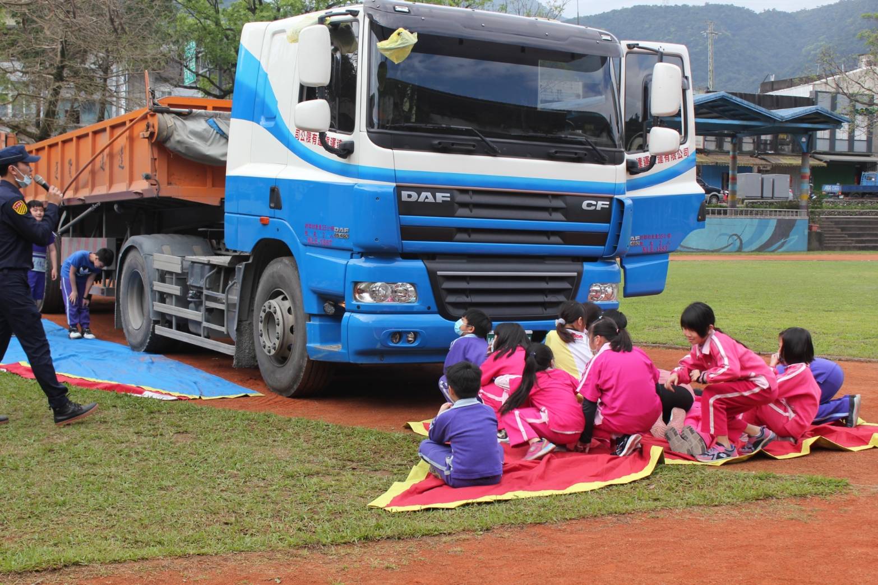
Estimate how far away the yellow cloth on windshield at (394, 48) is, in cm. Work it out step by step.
Edges: (384, 56), (416, 33)
Real size ≈ 30.6 cm
Apparent size = √((416 - 384)² + (56 - 33)²) = 39 px
Focal length ≈ 960 px
Distance = focal length × real size / apparent size = 960 × 30.6 / 39 = 753.2 cm
